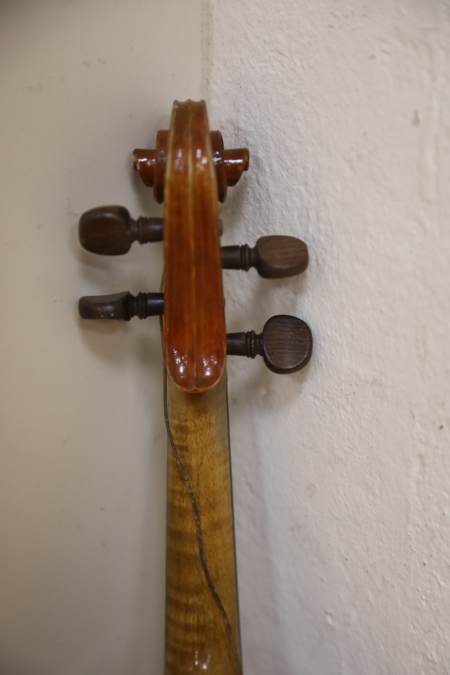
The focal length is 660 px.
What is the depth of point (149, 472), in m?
0.33
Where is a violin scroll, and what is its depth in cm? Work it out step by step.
Location: (220, 161)
Endpoints: (133, 164), (247, 164)
Apparent span = 247 − 133 = 114 px
Actual span ≈ 4.2 cm
Distance from the camera = focal length × actual span / apparent span = 660 × 4.2 / 114 = 24.3 cm
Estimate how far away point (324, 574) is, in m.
0.29
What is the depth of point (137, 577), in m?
0.33
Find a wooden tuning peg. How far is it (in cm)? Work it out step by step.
Location: (119, 230)
Endpoints: (78, 231), (221, 229)
Apparent span = √((221 − 78)² + (231 − 229)²) = 143 px
Actual span ≈ 5.1 cm
Distance from the camera = focal length × actual span / apparent span = 660 × 5.1 / 143 = 23.5 cm
